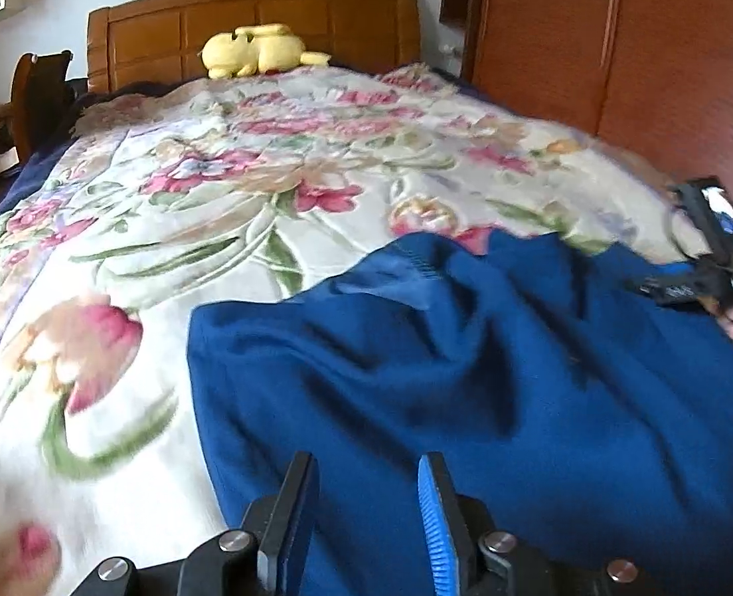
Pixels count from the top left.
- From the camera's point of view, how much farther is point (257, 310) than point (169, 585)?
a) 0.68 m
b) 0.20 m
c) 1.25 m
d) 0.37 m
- b
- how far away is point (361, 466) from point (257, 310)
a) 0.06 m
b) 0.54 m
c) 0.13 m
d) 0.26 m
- c
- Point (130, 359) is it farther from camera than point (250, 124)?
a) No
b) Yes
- a
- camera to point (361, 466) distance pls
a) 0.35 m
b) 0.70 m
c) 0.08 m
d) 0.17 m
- d
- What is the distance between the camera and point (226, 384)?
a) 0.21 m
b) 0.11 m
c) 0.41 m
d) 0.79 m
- a
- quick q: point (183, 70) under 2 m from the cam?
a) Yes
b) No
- a
